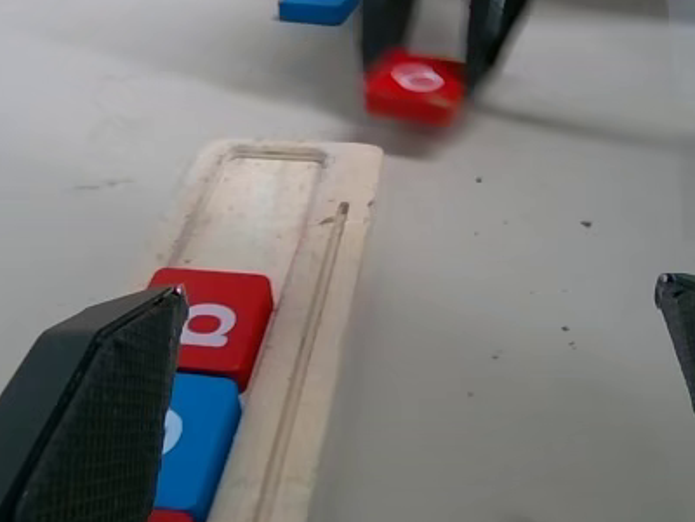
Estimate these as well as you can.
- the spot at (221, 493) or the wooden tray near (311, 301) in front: spot at (221, 493)
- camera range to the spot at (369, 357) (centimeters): 16.5
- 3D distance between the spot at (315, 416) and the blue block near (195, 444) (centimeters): 2.6
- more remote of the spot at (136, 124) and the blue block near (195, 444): spot at (136, 124)
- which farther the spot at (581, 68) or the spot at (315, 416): spot at (581, 68)
